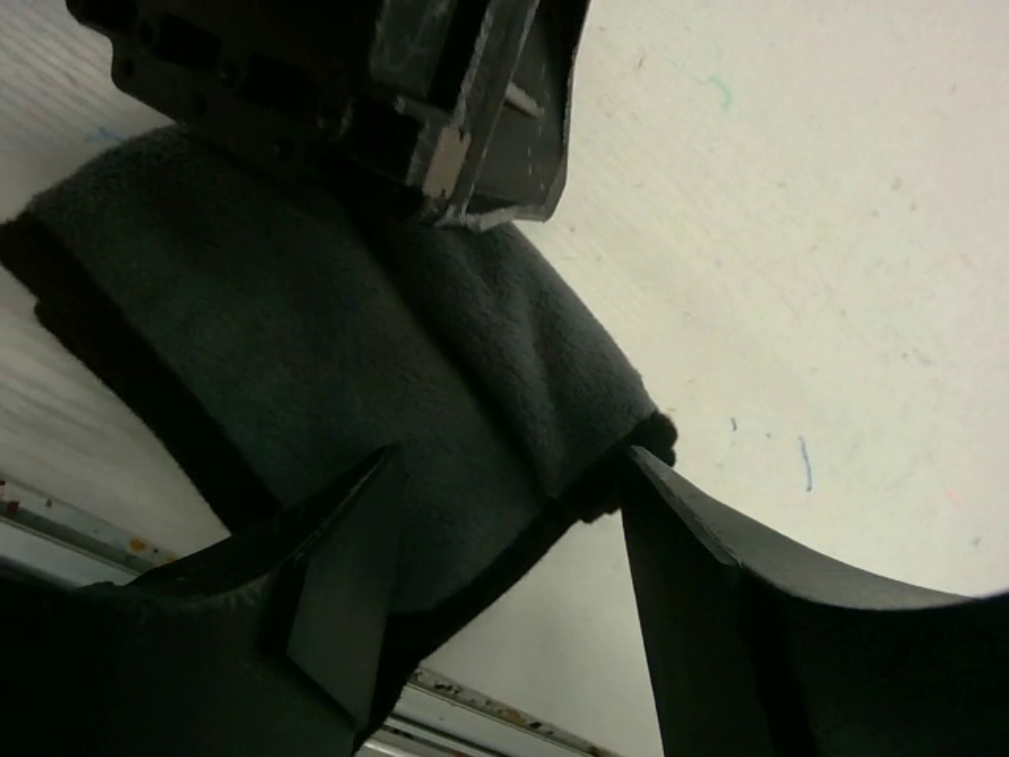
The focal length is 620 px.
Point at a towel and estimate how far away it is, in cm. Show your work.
Pixel: (289, 335)
Endpoints: (161, 130), (525, 572)
Size in the image = sqrt((525 - 161)^2 + (572 - 130)^2) = 573 px
Real size ≈ 14.7 cm
Distance from the camera = focal length * real size / size in the image = 620 * 14.7 / 573 = 15.9 cm
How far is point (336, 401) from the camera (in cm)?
15.4
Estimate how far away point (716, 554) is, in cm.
8.3
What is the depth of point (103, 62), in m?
0.149
